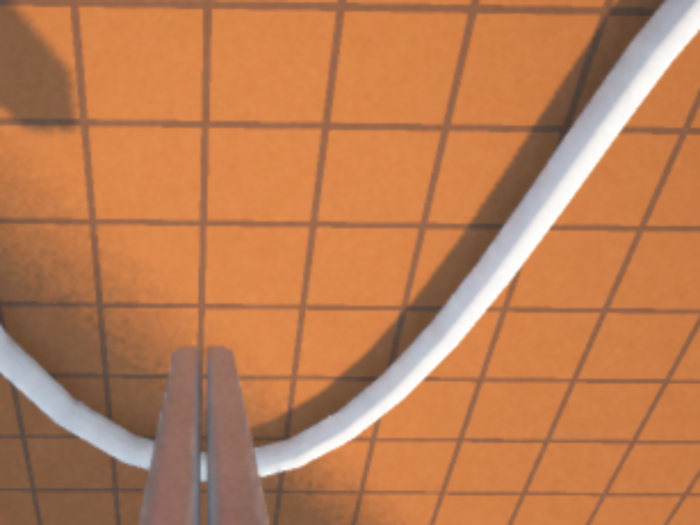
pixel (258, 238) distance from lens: 0.118 meters
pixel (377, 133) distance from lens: 0.109 meters
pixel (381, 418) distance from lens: 0.157 meters
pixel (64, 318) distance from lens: 0.121 meters
